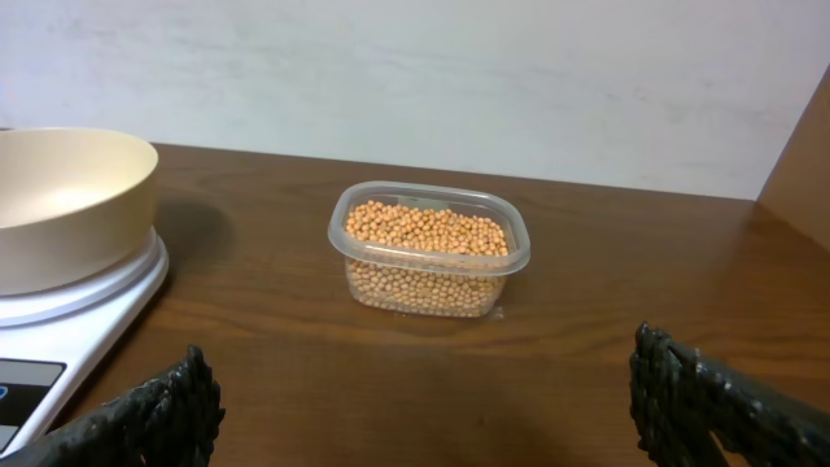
Operator: Moving forward 11 cm along where it's aimed, does the hand stay short of the white scale at 65,323?
Robot: yes
Operator: Does the white scale at 65,323 lie on the left-hand or right-hand side of the gripper? Reply in plain English.
Robot: I'd say left.
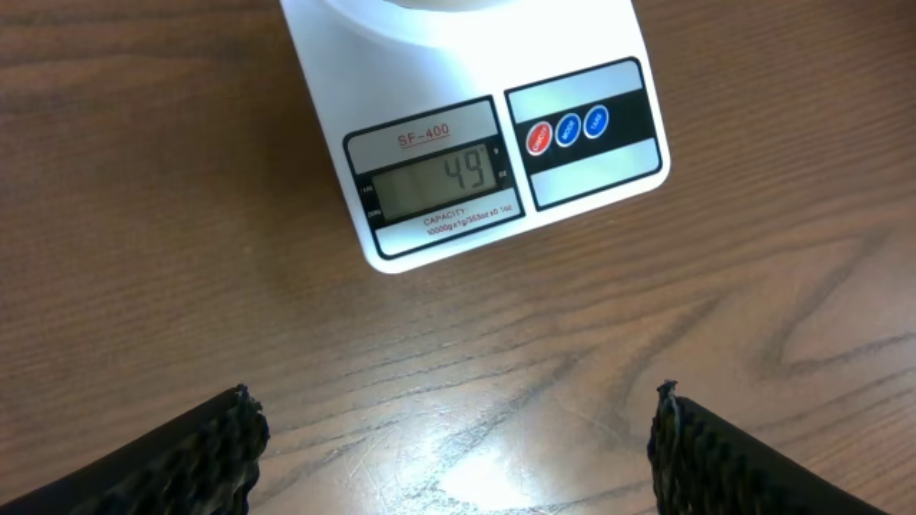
Operator: Moving forward 20 cm along where it's aimed, does the hand stay short of the scale at 488,105?
Robot: no
Operator: Does the scale at 488,105 lie on the left-hand or right-hand side of the gripper? Reply in plain English.
Robot: I'd say right.
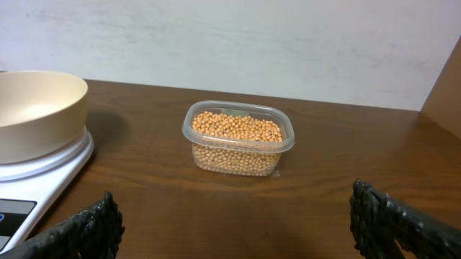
Operator: Moving forward 10 cm along where it's aimed, does the hand stay short of the bowl at 42,94?
Robot: yes
Operator: Does the white scale at 36,179 lie on the left-hand or right-hand side of the gripper? Reply in plain English.
Robot: I'd say left.
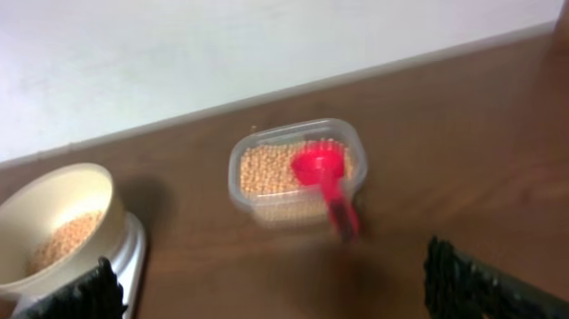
Operator: Moving forward 17 cm along where it's aimed, does the hand stay short of the bowl at 71,191?
Robot: yes
Operator: Does the container at 294,208 lie on the left-hand or right-hand side of the gripper? Reply in plain English.
Robot: I'd say right.
